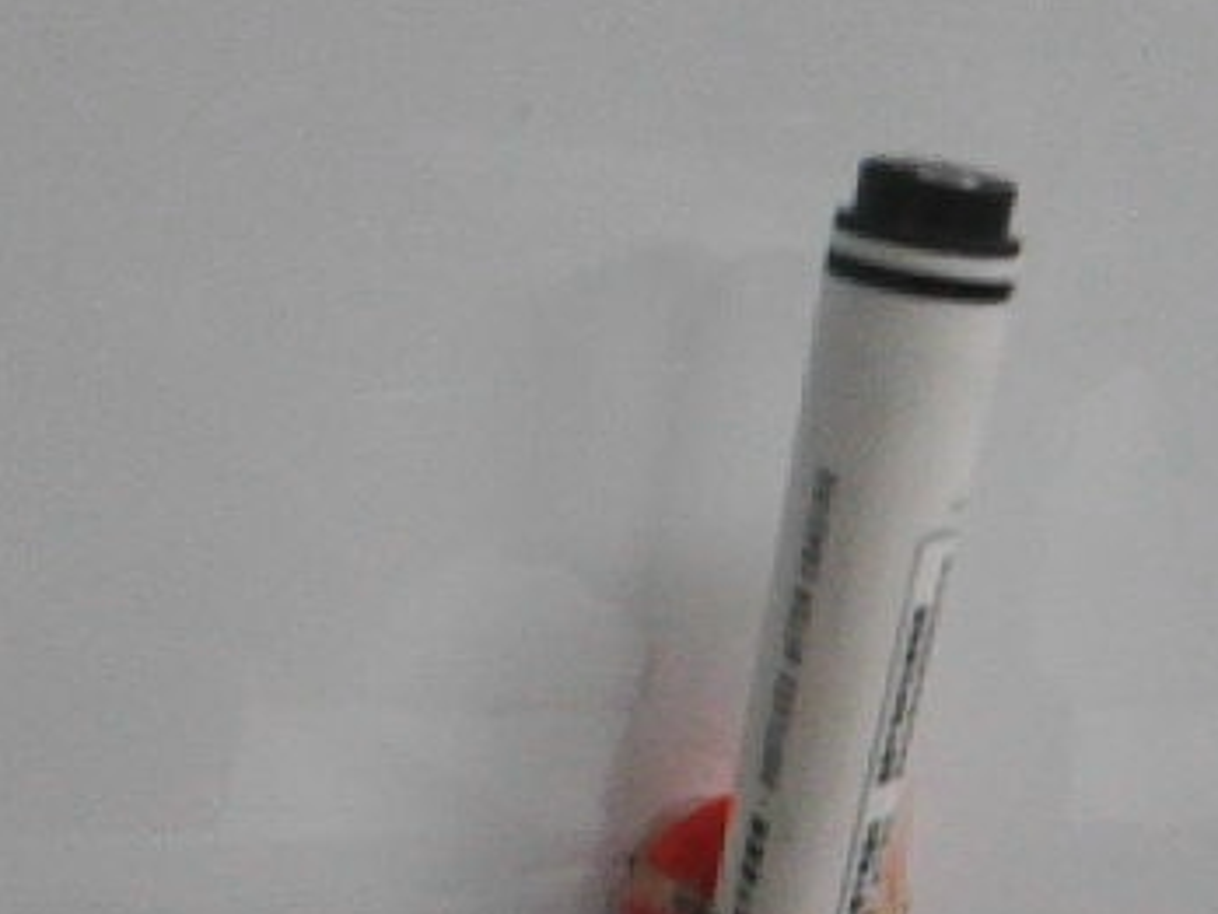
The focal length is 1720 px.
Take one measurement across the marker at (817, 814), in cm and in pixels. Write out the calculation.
Real size ≈ 1.5 cm
Edge pixels: (735, 799), (896, 830)
Apparent size = sqrt((896 - 735)^2 + (830 - 799)^2) = 164 px
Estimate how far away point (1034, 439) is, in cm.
17.5
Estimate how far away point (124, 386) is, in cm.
15.2
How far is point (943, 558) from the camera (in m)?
0.146
